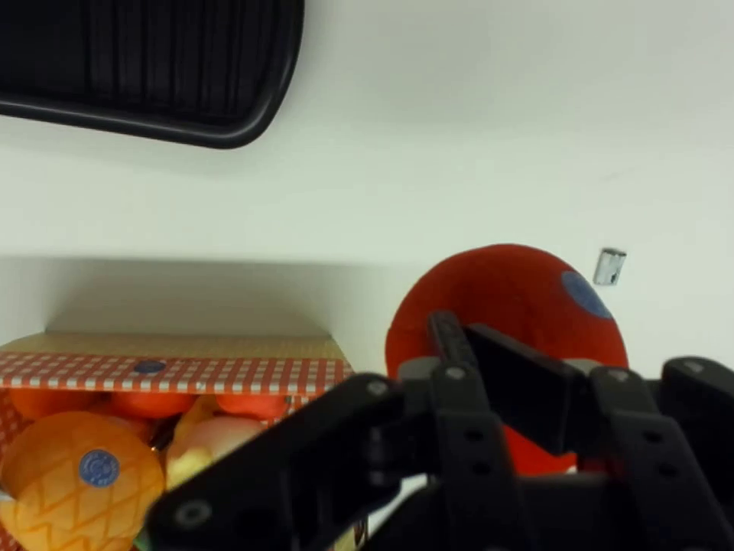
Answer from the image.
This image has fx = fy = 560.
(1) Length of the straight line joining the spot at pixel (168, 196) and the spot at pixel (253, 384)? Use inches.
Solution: 5.9
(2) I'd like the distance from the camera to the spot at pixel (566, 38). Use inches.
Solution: 13.9
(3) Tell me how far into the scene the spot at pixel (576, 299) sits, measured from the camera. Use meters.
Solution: 0.185
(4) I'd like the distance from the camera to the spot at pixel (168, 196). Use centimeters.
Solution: 38.4
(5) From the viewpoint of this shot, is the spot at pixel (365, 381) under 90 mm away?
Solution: nope
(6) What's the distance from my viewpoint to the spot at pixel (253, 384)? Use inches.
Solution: 12.8
